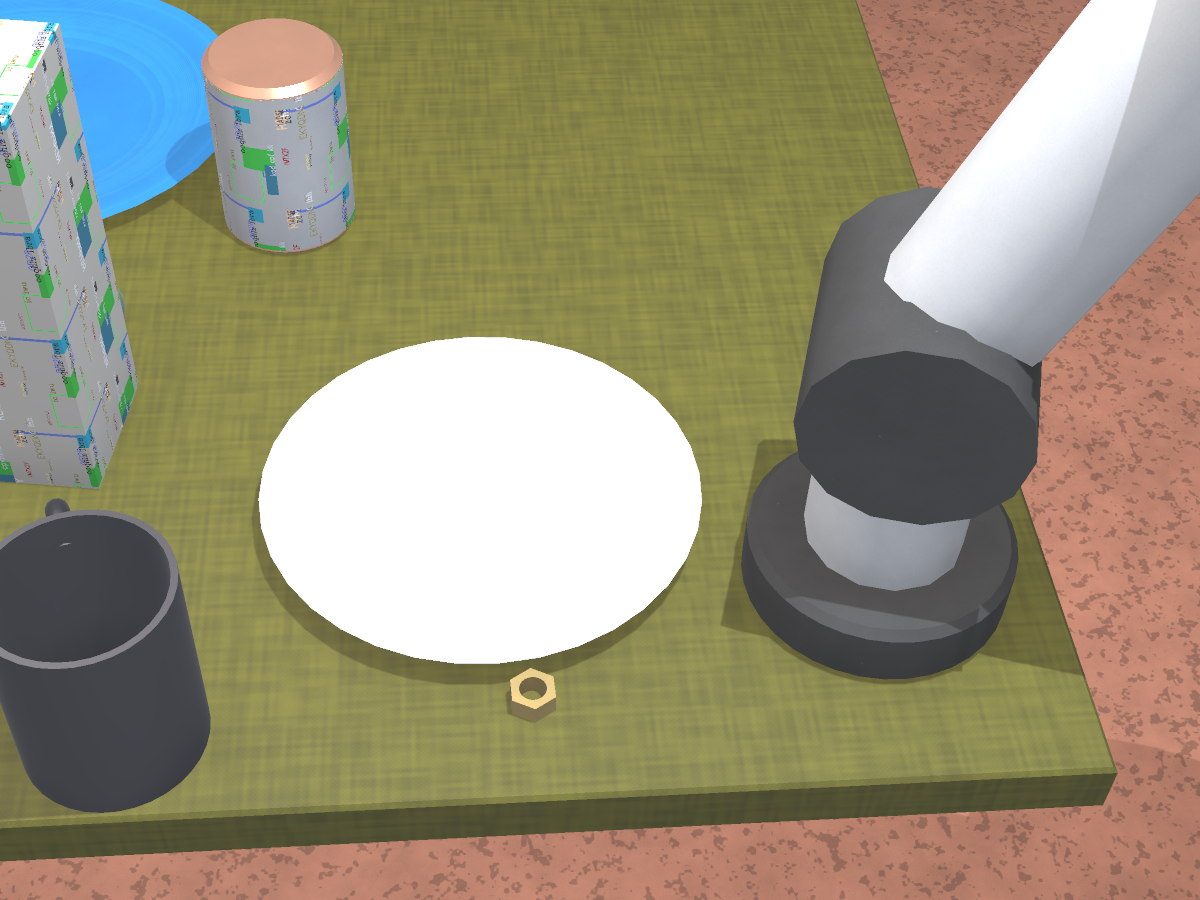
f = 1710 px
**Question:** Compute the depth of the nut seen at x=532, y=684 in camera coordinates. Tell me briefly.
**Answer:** In camera coordinates, the nut seen at x=532, y=684 has a depth of 76 centimetres.

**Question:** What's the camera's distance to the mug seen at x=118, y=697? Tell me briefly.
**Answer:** Looking through the camera, the mug seen at x=118, y=697 is about 66 centimetres away.

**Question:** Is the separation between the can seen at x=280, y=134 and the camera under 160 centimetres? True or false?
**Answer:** True

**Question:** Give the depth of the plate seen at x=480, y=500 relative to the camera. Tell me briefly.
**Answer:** The distance between the lens and the plate seen at x=480, y=500 is 83 centimetres.

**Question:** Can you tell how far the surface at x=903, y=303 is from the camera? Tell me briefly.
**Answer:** In this image, the depth of the surface at x=903, y=303 is roughly 66 centimetres.

